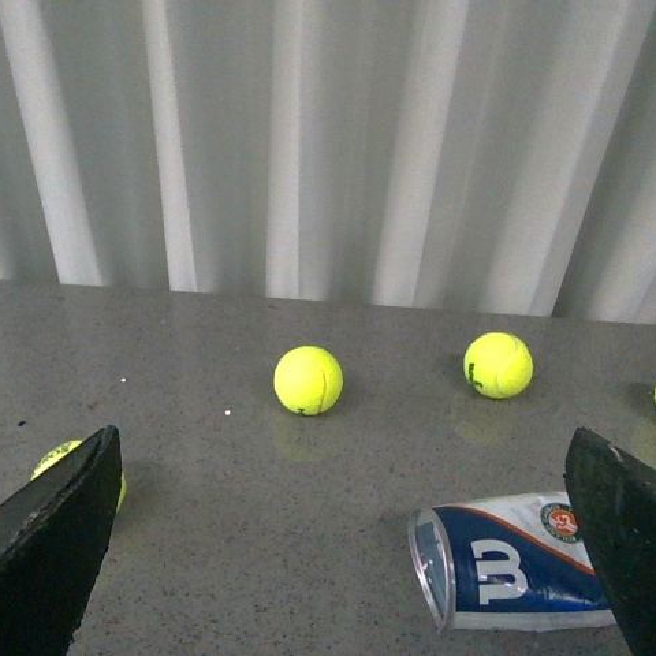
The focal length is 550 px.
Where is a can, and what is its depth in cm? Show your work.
Position in the image: (500, 561)
Edges: (502, 498), (517, 628)
Apparent size = sqrt((517 - 502)^2 + (628 - 498)^2) = 131 px
Physical size ≈ 8.3 cm
Distance from the camera = focal length * physical size / apparent size = 550 * 8.3 / 131 = 34.8 cm
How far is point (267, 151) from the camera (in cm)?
65.7
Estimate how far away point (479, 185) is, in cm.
67.2
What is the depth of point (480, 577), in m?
0.33
